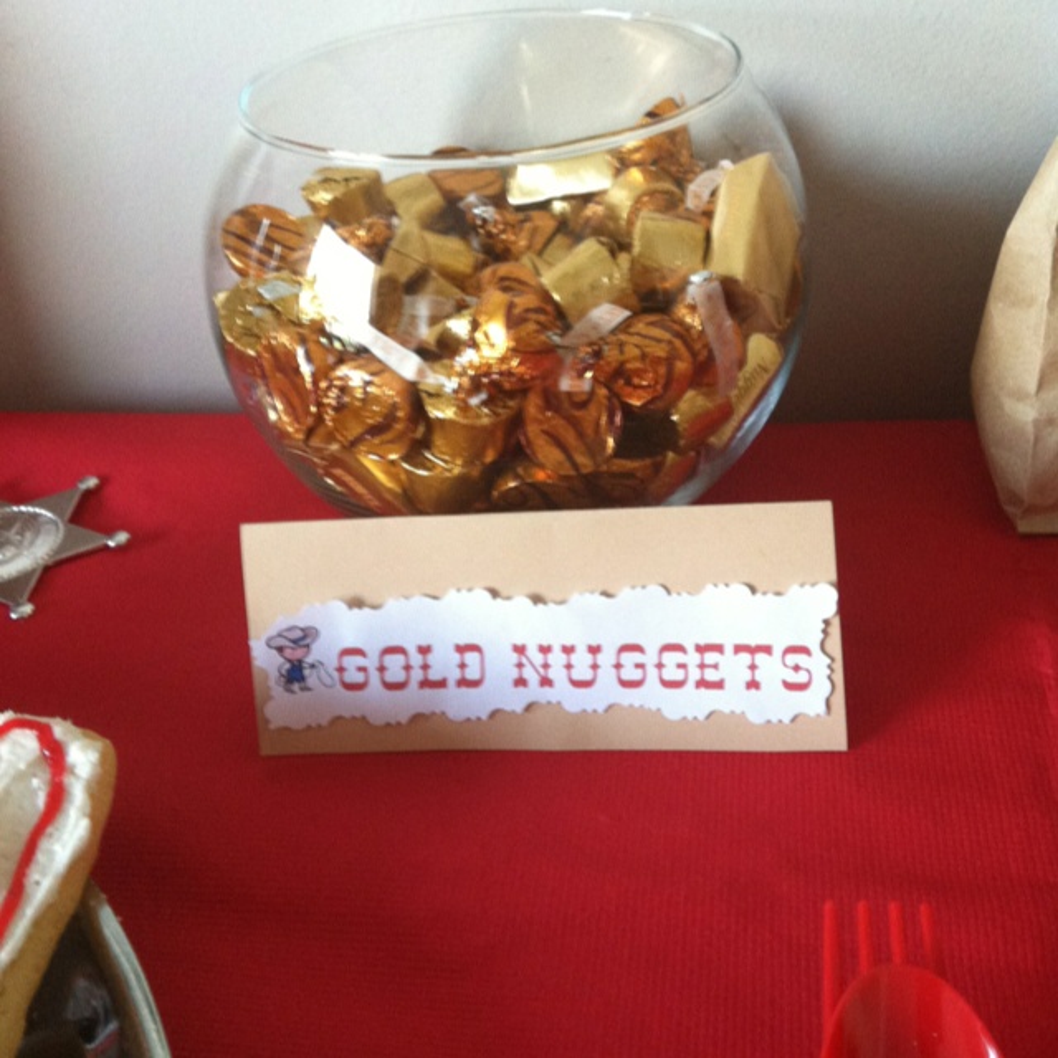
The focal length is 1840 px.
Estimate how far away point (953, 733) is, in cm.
47.7
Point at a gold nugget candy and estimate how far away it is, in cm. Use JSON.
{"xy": [757, 240], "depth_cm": 49.0}
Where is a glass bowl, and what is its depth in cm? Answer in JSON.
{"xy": [509, 263], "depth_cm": 48.2}
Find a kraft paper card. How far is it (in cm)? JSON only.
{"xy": [549, 632], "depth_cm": 47.4}
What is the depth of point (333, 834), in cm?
46.2
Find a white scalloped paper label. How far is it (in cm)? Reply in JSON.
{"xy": [552, 653], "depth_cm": 47.5}
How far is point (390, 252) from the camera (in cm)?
47.7
